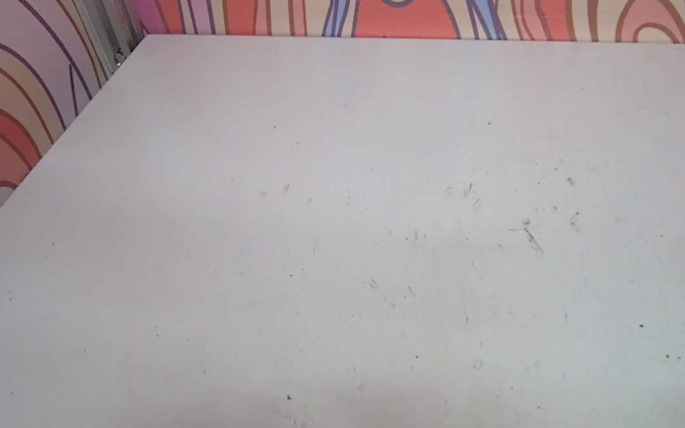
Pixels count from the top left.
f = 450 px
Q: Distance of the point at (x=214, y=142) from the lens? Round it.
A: 12 inches.
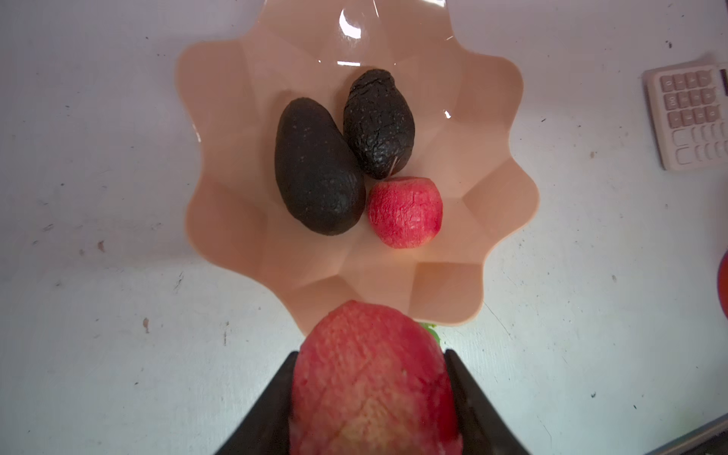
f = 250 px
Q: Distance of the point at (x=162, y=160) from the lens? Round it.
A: 8 inches.
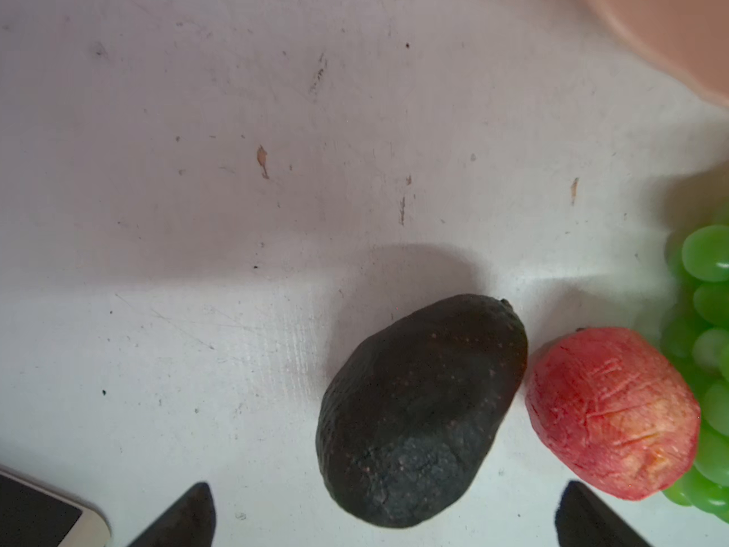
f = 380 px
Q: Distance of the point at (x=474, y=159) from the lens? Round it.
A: 6 inches.
